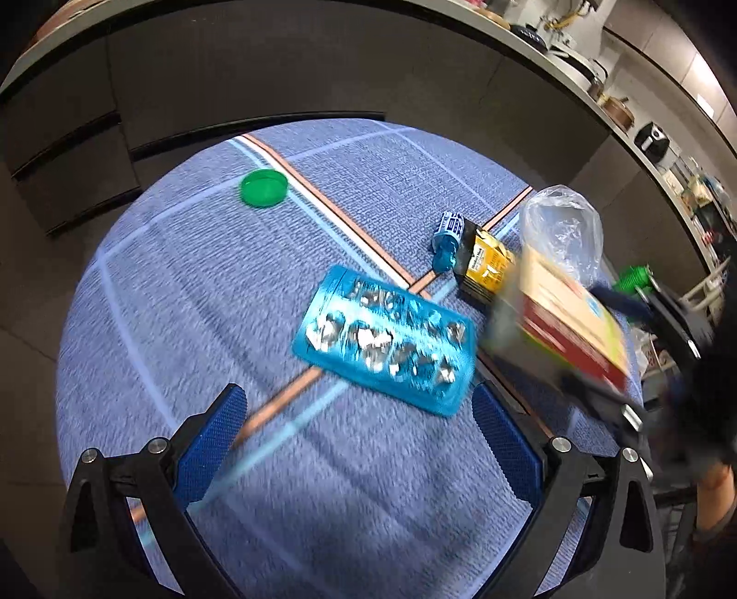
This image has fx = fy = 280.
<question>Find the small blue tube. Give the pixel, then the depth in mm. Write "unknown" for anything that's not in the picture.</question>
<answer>(447,244), 189 millimetres</answer>
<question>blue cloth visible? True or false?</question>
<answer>True</answer>
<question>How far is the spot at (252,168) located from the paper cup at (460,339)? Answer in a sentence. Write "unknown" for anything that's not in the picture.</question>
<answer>unknown</answer>
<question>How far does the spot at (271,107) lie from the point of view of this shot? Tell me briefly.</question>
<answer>Depth: 496 millimetres.</answer>
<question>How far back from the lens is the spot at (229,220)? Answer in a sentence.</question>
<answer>I'd say 171 millimetres.</answer>
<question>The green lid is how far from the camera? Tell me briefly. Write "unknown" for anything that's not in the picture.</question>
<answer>187 millimetres, roughly.</answer>
